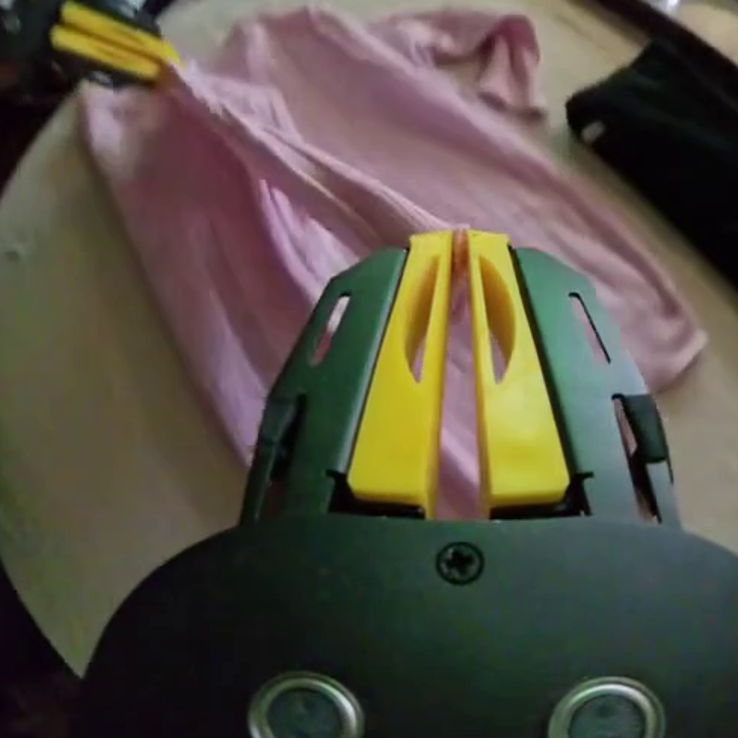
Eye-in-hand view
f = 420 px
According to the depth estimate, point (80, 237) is 0.352 metres from the camera.
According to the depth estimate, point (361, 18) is 0.396 metres from the camera.
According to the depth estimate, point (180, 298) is 0.311 metres from the camera.
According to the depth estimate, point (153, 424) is 0.308 metres from the camera.
